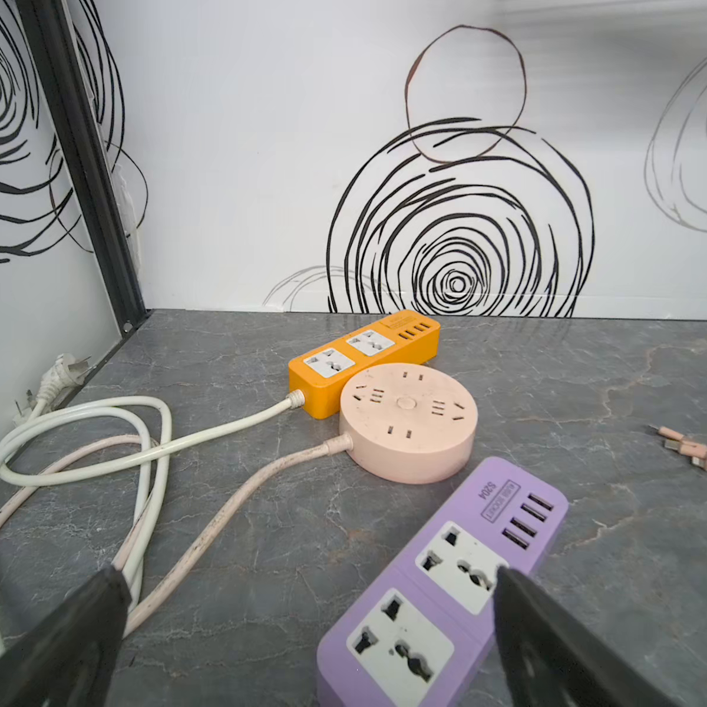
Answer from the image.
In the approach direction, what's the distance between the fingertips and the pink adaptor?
18.3 cm
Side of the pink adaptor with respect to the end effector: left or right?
right
